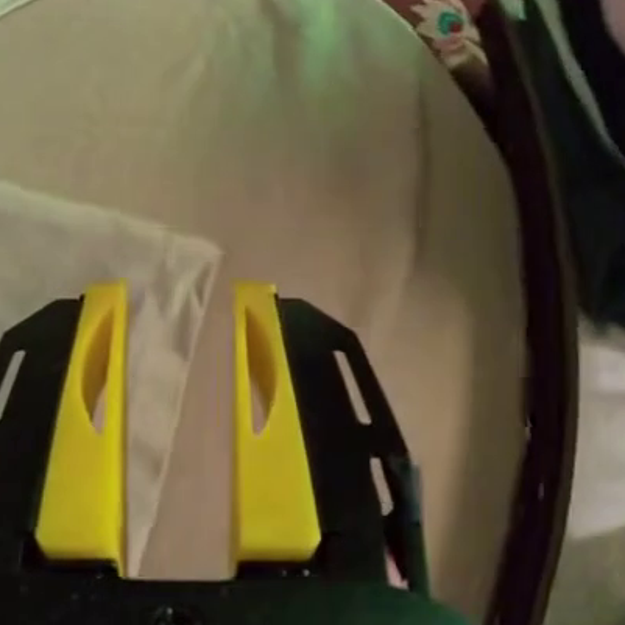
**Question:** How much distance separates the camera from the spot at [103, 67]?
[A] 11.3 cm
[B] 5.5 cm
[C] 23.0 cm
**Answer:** [C] 23.0 cm

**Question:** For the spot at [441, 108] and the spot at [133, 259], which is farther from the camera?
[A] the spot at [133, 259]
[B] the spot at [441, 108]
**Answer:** [B] the spot at [441, 108]

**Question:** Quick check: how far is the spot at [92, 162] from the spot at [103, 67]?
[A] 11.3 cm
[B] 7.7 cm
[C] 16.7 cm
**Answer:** [B] 7.7 cm

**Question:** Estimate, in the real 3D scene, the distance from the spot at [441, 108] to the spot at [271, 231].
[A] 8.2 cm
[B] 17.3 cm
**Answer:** [B] 17.3 cm

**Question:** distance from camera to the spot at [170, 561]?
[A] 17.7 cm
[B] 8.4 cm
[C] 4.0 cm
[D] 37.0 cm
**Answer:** [A] 17.7 cm

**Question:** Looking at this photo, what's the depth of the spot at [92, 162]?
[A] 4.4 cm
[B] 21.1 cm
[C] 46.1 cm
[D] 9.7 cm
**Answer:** [B] 21.1 cm

